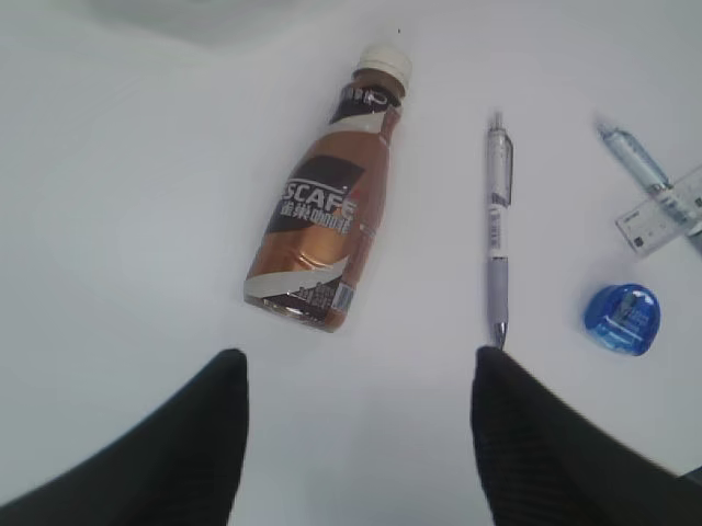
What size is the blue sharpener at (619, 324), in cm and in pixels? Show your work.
Real span ≈ 4.2 cm
Endpoints: (608, 347), (639, 284)
Apparent span = √((639 − 608)² + (347 − 284)²) = 70 px
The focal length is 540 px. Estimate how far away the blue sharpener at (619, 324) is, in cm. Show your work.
Distance = focal length × real span / apparent span = 540 × 4.2 / 70 = 32.4 cm
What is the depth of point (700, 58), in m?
0.369
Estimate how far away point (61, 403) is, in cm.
30.2
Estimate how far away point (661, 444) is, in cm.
33.0
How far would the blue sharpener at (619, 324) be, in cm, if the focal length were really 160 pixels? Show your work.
Distance = focal length × real span / apparent span = 160 × 4.2 / 70 = 9.6 cm
